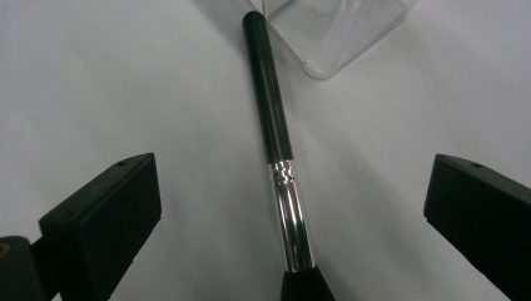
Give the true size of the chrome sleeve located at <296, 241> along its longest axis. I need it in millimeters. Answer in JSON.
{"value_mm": 50}
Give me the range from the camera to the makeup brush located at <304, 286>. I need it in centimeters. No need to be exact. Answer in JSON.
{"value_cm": 12}
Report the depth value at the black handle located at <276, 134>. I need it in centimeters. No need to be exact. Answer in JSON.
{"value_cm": 13}
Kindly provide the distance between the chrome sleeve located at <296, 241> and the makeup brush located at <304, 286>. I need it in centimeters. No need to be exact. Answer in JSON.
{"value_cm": 2}
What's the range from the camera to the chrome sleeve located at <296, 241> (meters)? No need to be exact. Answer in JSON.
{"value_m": 0.12}
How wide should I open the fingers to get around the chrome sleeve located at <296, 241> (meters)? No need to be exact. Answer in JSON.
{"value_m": 0.01}
